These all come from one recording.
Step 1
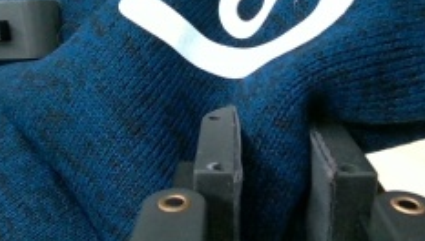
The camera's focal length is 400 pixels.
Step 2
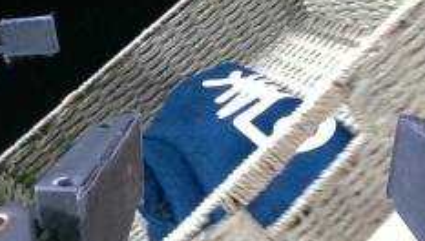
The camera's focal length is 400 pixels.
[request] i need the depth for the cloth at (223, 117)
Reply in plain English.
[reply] Estimated at 321 mm.
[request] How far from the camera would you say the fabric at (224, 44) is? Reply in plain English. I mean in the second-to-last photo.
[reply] Roughly 112 mm from the viewpoint.
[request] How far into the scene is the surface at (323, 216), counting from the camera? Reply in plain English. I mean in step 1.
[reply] Its depth is about 78 mm.
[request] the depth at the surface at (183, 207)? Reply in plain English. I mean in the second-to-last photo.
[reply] It's roughly 67 mm from the lens.
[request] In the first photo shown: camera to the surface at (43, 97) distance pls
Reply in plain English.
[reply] It's 124 mm away.
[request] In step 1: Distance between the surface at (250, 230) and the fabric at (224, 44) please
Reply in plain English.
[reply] They're about 51 mm apart.
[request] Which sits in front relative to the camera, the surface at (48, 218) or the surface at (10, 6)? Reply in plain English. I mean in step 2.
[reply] The surface at (48, 218) is closer to the camera.
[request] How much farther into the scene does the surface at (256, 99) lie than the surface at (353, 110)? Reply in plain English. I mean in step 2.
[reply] Just about 108 mm.
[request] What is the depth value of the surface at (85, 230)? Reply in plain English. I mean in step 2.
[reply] It's about 68 mm away.
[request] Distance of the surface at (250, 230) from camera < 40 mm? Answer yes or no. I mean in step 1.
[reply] no
